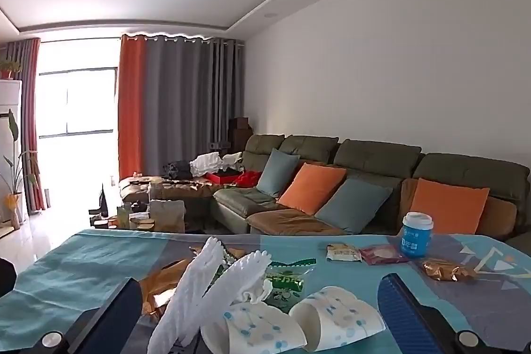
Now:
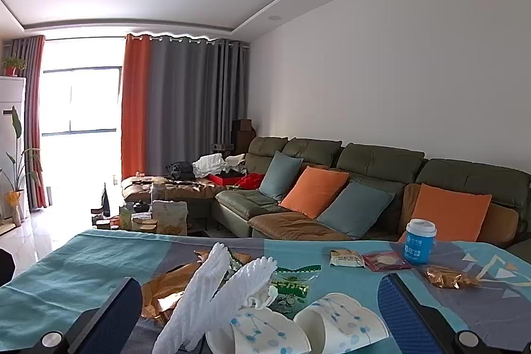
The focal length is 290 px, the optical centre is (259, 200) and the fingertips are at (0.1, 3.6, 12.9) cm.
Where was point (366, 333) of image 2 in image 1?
[362, 326]
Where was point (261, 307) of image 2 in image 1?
[256, 301]
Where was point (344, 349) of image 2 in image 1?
[340, 342]
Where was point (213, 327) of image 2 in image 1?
[208, 321]
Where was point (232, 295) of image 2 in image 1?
[226, 289]
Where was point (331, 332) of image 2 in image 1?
[326, 325]
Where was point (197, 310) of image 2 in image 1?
[190, 304]
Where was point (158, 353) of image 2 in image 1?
[153, 349]
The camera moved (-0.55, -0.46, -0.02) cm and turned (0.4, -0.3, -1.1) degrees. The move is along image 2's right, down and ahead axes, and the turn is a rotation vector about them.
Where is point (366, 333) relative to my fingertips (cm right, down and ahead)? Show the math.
In image 1: (362, 326)
Lens distortion: too large to triangulate
Depth ~ 24.9 cm
Right of the camera ~ 10.5 cm
Down from the camera ~ 13.1 cm
From the fingertips = (right, down, depth) - fingertips = (10.5, 13.1, 24.9) - (0.1, 3.6, 12.9) = (10.4, 9.5, 12.0) cm
Is that point where the fingertips would close? no
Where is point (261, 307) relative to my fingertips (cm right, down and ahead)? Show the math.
In image 1: (256, 301)
Lens distortion: small
With the camera's turn undone = (256, 301) rotated by (-0.4, 0.3, 1.1) degrees = (256, 303)
Disparity in x = 256 - 261 = -5 px, too small to triangulate
Depth ~ 28.3 cm
Right of the camera ~ 0.2 cm
Down from the camera ~ 10.9 cm
From the fingertips = (right, down, depth) - fingertips = (0.2, 10.9, 28.3) - (0.1, 3.6, 12.9) = (0.1, 7.3, 15.4) cm
Is that point where the fingertips would close? no
